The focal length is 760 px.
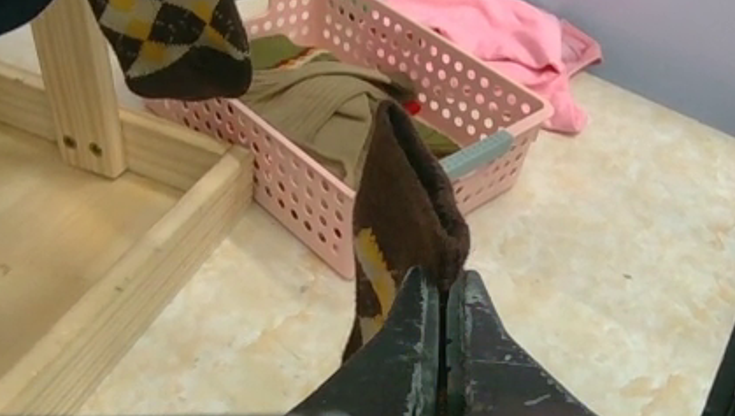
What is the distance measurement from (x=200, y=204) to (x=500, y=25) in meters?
0.410

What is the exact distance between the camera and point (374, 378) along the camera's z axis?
0.301 feet

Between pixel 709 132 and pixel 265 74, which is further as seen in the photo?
pixel 709 132

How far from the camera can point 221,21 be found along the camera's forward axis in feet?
1.216

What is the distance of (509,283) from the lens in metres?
0.550

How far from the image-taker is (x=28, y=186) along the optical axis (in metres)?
0.560

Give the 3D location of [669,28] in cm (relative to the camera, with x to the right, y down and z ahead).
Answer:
(33.5, -19.8, 80.5)

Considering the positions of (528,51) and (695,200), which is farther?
(528,51)

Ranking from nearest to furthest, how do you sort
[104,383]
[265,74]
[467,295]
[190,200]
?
1. [467,295]
2. [104,383]
3. [190,200]
4. [265,74]

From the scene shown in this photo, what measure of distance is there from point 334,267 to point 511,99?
0.671 feet

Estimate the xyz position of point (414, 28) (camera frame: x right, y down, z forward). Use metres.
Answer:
(0.043, -0.159, 0.668)

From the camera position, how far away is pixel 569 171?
2.190ft

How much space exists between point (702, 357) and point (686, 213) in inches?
6.60

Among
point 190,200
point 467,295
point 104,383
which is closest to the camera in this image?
point 467,295

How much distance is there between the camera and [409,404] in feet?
0.272

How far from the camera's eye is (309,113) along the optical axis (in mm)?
602

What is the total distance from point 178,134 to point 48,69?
93mm

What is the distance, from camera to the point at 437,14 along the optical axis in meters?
0.770

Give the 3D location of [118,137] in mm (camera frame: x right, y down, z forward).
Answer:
(-176, -50, 560)

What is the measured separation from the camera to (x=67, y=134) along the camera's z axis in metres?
0.563

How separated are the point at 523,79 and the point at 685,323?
29.1 centimetres

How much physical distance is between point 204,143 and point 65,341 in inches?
7.26

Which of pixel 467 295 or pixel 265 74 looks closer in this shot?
pixel 467 295
